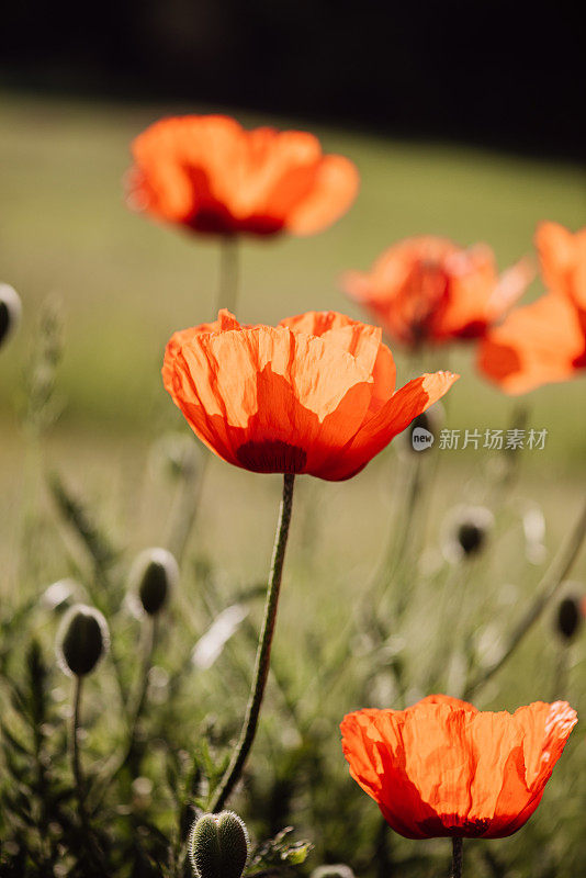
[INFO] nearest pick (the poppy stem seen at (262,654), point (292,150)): The poppy stem seen at (262,654).
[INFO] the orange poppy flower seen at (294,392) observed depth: 0.574 metres.
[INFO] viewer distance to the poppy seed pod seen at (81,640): 0.643 metres.
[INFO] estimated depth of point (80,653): 0.641 metres.
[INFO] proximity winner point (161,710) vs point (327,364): Point (327,364).
